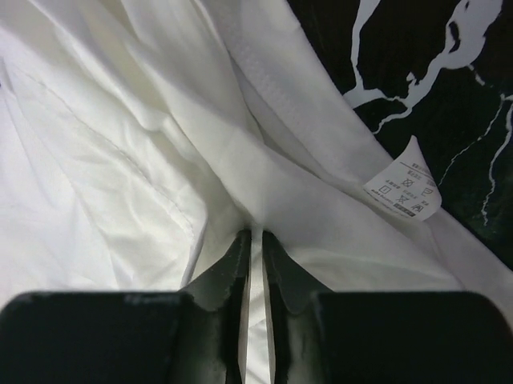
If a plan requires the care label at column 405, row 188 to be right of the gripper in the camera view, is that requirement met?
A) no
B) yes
B
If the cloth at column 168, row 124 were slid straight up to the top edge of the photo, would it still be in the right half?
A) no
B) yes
A
